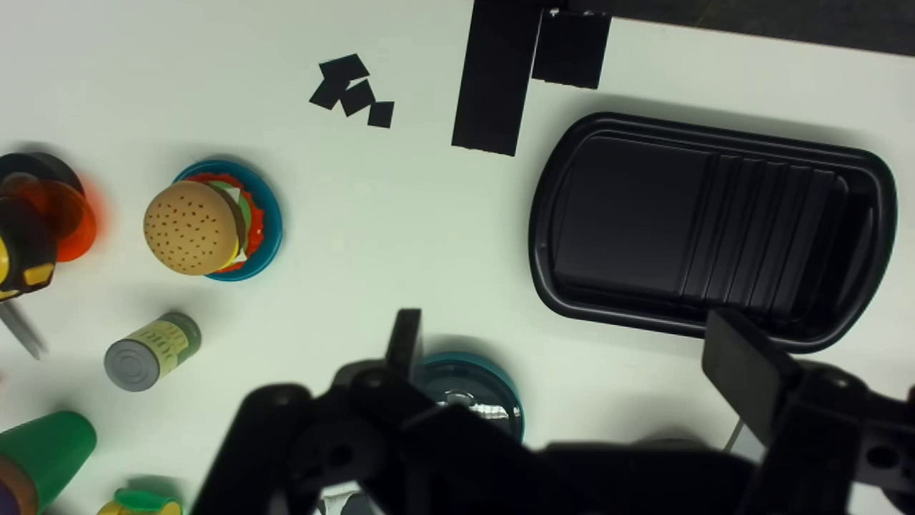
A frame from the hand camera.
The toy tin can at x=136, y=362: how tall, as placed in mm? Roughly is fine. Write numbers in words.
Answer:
sixty-three millimetres
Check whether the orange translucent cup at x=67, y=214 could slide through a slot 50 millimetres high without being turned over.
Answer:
yes
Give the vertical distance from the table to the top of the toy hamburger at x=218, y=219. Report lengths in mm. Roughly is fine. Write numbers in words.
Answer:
sixty-seven millimetres
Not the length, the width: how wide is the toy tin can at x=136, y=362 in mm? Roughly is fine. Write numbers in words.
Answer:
forty millimetres
